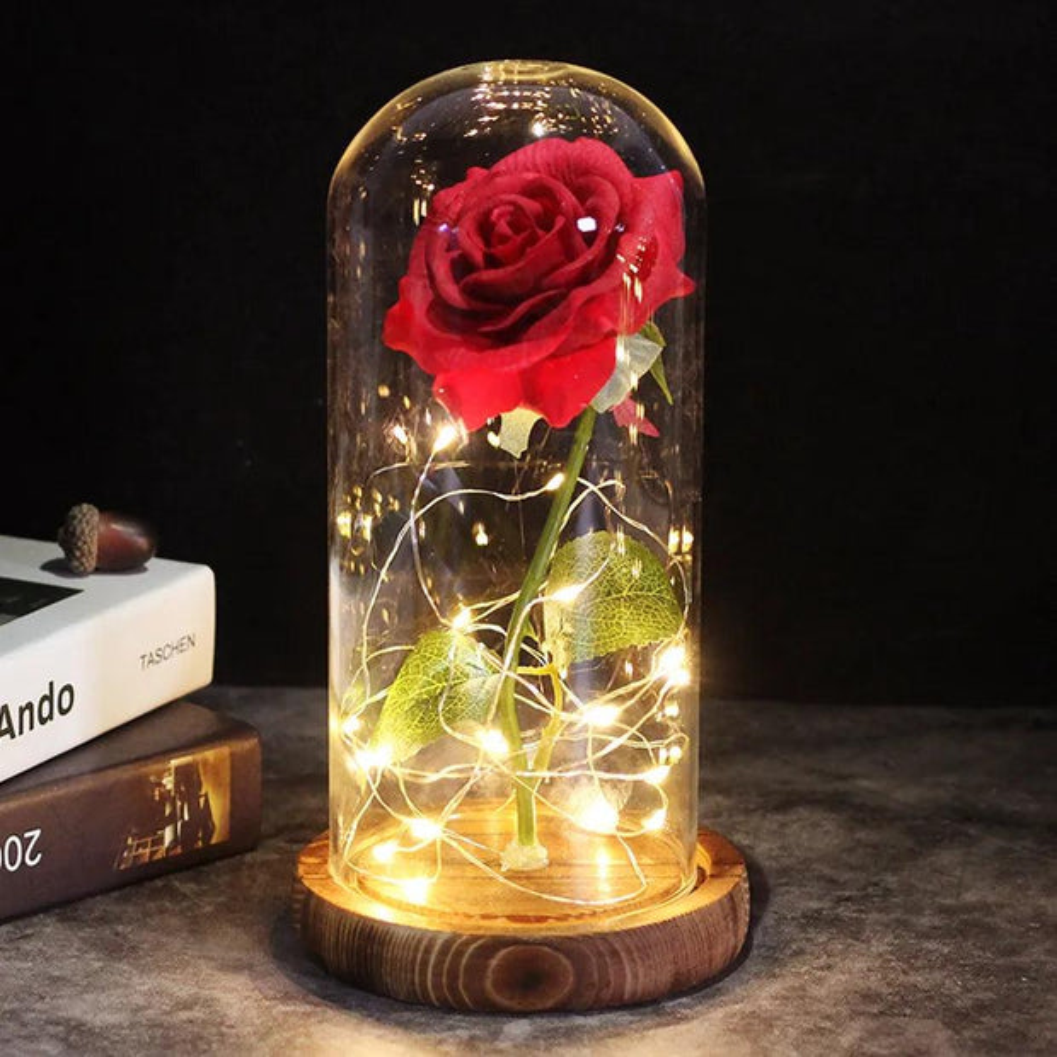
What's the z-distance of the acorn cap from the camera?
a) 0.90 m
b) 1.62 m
a
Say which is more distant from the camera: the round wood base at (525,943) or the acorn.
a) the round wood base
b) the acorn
b
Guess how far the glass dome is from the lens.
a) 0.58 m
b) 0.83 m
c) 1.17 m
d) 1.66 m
b
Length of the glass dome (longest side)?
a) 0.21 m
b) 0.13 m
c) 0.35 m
a
